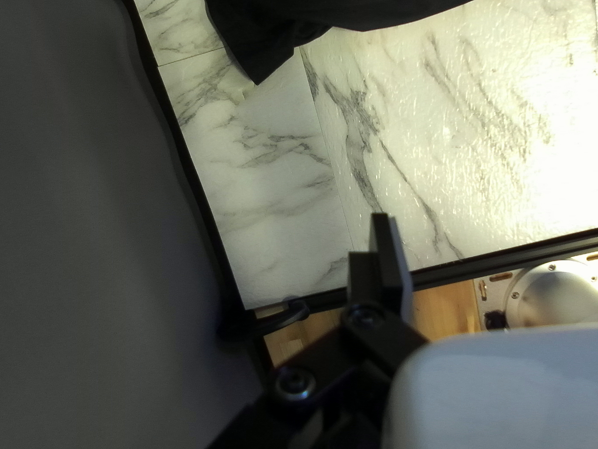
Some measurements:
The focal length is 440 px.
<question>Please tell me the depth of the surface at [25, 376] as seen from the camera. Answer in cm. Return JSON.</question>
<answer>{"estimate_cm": 30.1}</answer>
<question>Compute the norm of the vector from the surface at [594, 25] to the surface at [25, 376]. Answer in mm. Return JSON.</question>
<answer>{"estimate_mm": 589}</answer>
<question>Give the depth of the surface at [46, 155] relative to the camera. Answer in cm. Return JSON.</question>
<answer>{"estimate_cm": 35.7}</answer>
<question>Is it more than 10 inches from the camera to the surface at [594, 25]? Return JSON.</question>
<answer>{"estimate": true}</answer>
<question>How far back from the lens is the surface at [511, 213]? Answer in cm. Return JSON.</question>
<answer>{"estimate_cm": 52.6}</answer>
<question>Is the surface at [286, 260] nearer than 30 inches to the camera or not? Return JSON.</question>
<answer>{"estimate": true}</answer>
